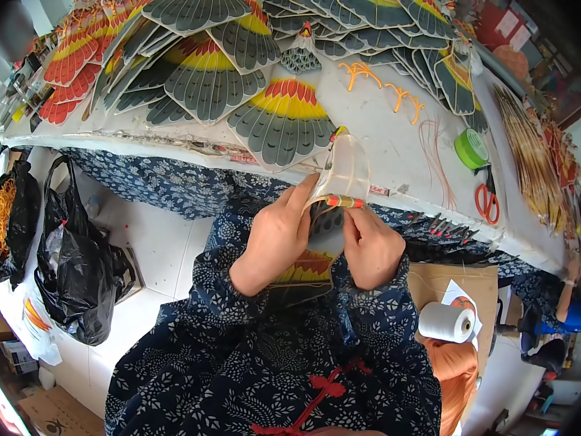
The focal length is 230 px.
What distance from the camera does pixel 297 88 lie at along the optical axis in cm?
40.2

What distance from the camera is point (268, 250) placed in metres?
0.264

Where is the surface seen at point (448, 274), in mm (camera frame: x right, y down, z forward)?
(562, 194, 633)

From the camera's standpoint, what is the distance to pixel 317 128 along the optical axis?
1.308ft

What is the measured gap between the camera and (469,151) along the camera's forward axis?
16.94 inches

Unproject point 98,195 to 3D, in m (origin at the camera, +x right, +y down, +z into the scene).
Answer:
(-1.365, -0.175, 1.163)

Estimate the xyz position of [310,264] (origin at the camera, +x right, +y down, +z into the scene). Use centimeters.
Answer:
(3.8, 8.6, 40.7)

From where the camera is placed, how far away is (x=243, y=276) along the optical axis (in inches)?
10.79

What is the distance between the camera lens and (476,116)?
0.508m

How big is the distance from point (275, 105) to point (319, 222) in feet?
0.785

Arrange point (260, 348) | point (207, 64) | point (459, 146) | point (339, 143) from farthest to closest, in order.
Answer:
point (459, 146) → point (207, 64) → point (260, 348) → point (339, 143)

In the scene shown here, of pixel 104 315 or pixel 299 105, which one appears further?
pixel 104 315

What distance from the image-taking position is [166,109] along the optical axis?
1.253ft

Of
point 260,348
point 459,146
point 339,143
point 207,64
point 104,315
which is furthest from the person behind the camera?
point 104,315

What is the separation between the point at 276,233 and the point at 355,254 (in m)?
0.101

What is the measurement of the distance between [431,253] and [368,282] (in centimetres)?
76.8

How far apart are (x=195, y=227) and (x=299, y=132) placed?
976 mm

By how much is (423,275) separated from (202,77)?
80.1 centimetres

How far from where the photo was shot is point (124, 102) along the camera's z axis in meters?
0.373

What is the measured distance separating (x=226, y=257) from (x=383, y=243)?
230 mm

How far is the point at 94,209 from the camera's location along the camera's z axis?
108.0cm

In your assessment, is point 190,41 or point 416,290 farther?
point 416,290

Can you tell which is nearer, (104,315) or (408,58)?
(408,58)
